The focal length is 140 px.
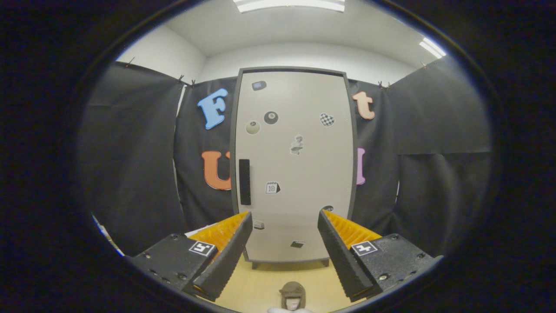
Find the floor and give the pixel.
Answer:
(260, 282)

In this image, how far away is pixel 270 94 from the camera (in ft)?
1.367

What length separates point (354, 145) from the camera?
412mm

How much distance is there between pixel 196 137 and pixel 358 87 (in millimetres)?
1464

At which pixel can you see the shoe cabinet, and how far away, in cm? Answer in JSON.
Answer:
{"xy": [295, 165], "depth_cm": 41.7}

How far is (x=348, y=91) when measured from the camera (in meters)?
0.409

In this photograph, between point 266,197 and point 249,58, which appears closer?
point 266,197

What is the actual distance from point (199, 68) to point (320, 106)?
6.278 ft

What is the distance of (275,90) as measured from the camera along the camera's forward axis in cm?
41.6

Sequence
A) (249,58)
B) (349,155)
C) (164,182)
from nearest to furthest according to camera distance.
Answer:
(349,155) → (164,182) → (249,58)

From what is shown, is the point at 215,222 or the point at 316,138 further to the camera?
the point at 215,222

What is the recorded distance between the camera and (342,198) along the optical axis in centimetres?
41.6

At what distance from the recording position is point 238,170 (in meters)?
0.417

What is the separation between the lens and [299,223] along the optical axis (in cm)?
42.0

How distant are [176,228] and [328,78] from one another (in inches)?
57.32

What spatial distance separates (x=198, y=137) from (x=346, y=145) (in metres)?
1.012

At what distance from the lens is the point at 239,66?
1.238 m

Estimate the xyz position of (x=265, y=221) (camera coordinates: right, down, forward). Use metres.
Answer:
(-0.056, 0.242, 0.420)

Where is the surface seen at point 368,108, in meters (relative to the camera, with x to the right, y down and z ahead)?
(0.733, -0.486, 0.953)
